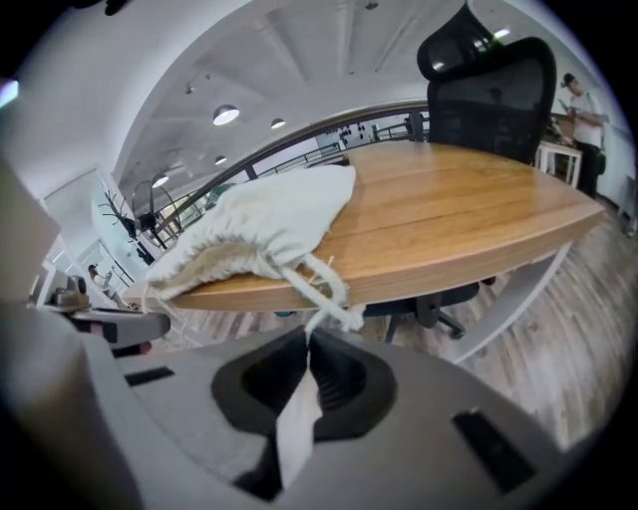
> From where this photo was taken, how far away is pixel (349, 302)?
About 8.3 cm from the camera.
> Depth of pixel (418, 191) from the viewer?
About 11.4 cm.
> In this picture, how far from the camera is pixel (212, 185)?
117.2 cm from the camera.
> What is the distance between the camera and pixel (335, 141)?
Close to 596.2 cm.
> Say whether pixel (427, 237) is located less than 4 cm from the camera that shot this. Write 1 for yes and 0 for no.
0
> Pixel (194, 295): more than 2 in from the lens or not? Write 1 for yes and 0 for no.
1
